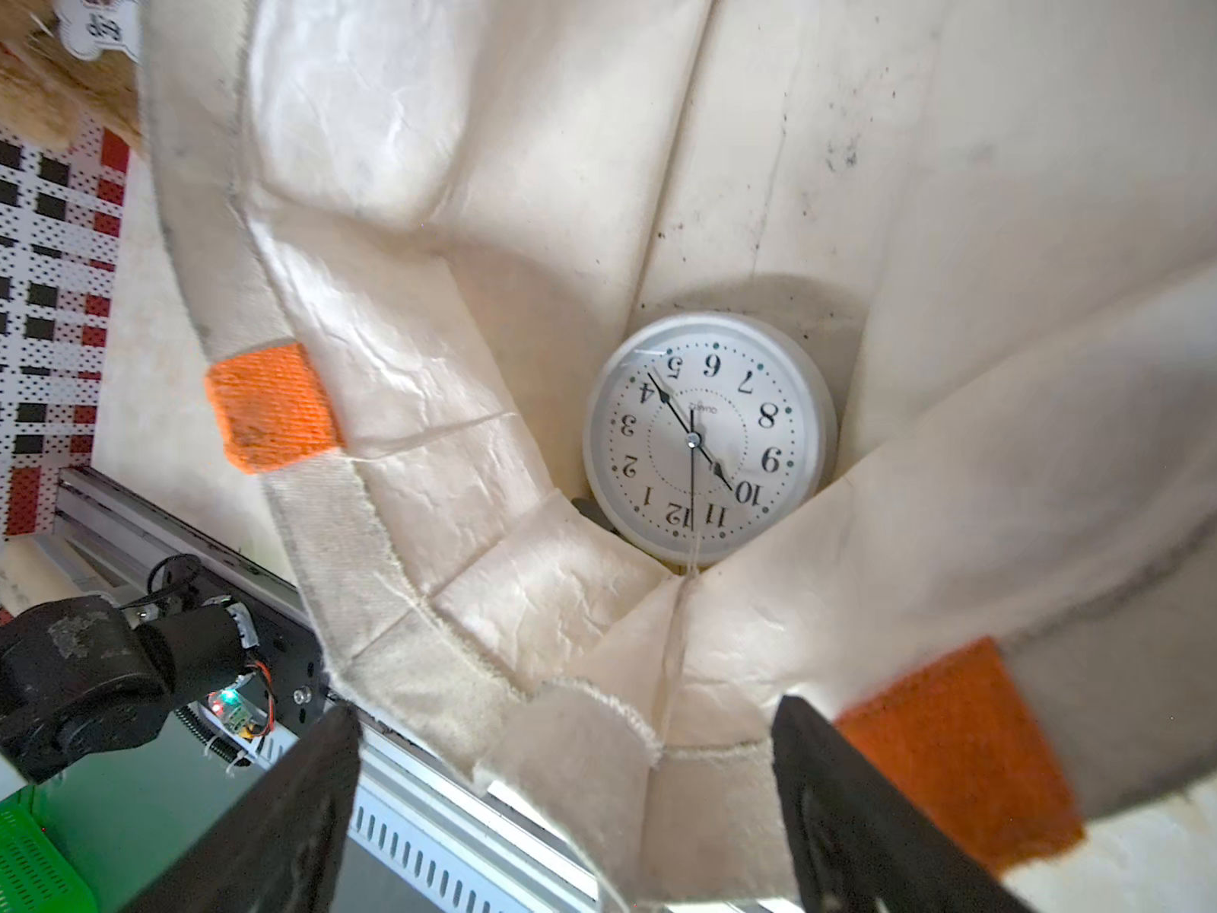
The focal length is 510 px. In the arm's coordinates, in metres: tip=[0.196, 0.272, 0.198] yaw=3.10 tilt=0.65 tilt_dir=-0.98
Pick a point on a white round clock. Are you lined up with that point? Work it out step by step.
White round clock: at (707, 439)
Going straight down, the gripper lands at: (678, 603)
Error right in the image ≈ 0.008 m
Error up in the image ≈ 0.061 m
Image right, in the arm's axes = (cos(yaw), sin(yaw)) = (cos(3.10), sin(3.10)) = (-0.999, 0.042)
Image up, in the arm's axes = (-sin(yaw), cos(yaw)) = (-0.042, -0.999)
Move = error right · image right + error up · image up = 0.008 · (-0.999, 0.042) + 0.061 · (-0.042, -0.999) = (-0.011, -0.061) m
Target = tip + move = (0.196, 0.272) + (-0.011, -0.061) = (0.185, 0.211) m
Length of the move = √((-0.011)² + (-0.061)²) = 0.062 m
Lined up (within 0.02 m)? 0.062 ≥ 0.02, so no
